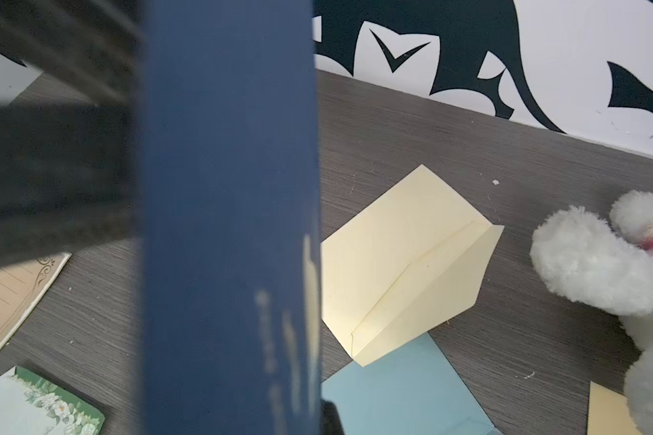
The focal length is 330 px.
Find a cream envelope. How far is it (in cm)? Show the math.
Position in the image: (404, 263)
Opposite edges: (328, 327), (477, 210)
Apparent span = √((477 − 328)² + (327 − 210)²) = 189 px
True span ≈ 21.7 cm
Distance from the camera = focal length × true span / apparent span = 330 × 21.7 / 189 = 37.9 cm
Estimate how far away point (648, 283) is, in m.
0.26
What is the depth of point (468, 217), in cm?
38.4
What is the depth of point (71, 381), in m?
0.32
